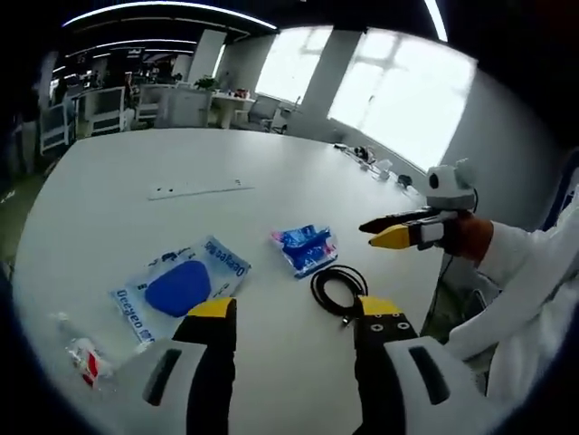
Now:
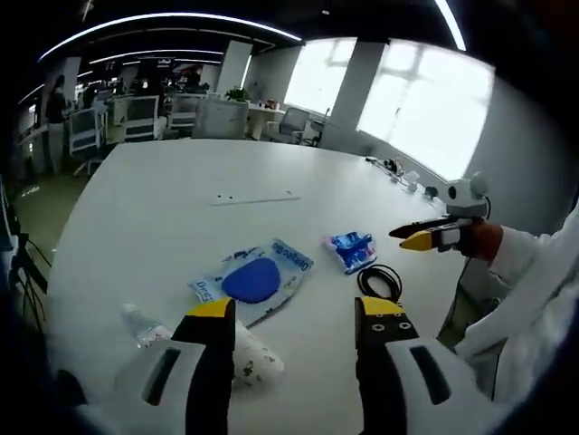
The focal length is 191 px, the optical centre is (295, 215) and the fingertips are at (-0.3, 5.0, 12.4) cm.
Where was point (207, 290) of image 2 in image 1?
[128, 300]
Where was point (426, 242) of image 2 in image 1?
[403, 238]
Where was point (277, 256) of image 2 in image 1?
[209, 259]
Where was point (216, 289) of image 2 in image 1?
[138, 299]
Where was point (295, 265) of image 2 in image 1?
[229, 269]
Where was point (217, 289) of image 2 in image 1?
[140, 299]
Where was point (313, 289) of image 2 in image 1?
[252, 297]
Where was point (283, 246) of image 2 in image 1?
[217, 245]
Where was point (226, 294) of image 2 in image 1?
[150, 305]
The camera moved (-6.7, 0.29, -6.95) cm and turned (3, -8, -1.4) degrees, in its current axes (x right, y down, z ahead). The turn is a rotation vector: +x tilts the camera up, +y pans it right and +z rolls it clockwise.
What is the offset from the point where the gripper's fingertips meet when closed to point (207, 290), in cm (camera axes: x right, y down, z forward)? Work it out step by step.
In image 1: (128, 300)
Lens distortion: too large to triangulate
Estimated depth: about 25.6 cm
Right of the camera: about -13.5 cm
Down from the camera: about 11.4 cm
Offset = (right, down, depth) - fingertips = (-13.5, 11.4, 25.6) - (-0.3, 5.0, 12.4) = (-13.2, 6.4, 13.2) cm
If I closed now, would that point be between the fingertips? no
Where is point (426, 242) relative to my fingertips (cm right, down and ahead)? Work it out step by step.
In image 1: (403, 238)
Lens distortion: too large to triangulate
Estimated depth: about 23.4 cm
Right of the camera: about 19.6 cm
Down from the camera: about 3.9 cm
Offset = (right, down, depth) - fingertips = (19.6, 3.9, 23.4) - (-0.3, 5.0, 12.4) = (19.9, -1.1, 11.0) cm
If I closed now, would that point be between the fingertips? no
